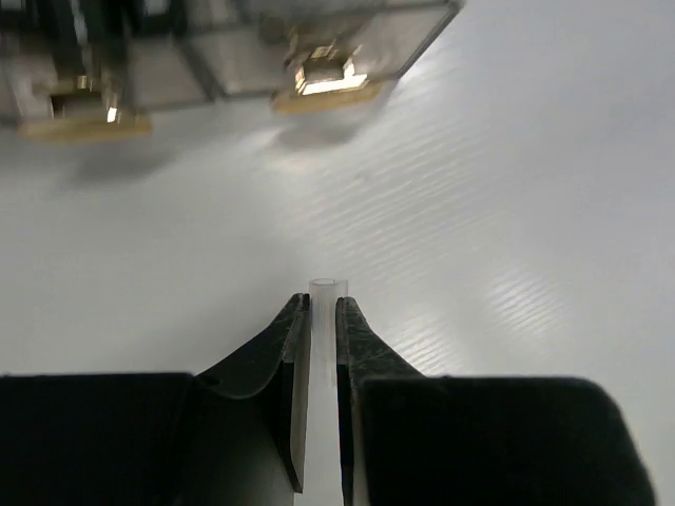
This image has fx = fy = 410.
The camera is separated from the spot at (515, 172) by 18.9 centimeters.
Of the spot at (140, 157) and the spot at (44, 118), the more remote from the camera is the spot at (140, 157).
In the real scene, the spot at (44, 118) and the spot at (140, 157) are separated by 4.6 centimeters, point to point.
Behind the spot at (175, 43), at a greater camera distance, sits the spot at (10, 316), by 6.2 centimeters.
The scene depth at the spot at (350, 167) is 18.0 centimeters.
The range from the camera to the spot at (430, 274) is 19.0 centimeters.
